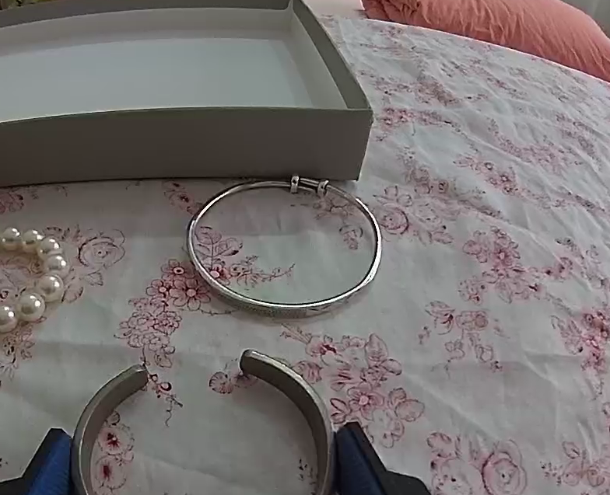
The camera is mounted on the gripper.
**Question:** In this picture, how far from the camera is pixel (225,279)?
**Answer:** 158 mm

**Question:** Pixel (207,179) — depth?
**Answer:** 195 mm

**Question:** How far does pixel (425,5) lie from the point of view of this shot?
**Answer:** 1001 mm

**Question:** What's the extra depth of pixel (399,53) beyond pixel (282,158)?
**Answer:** 155 mm

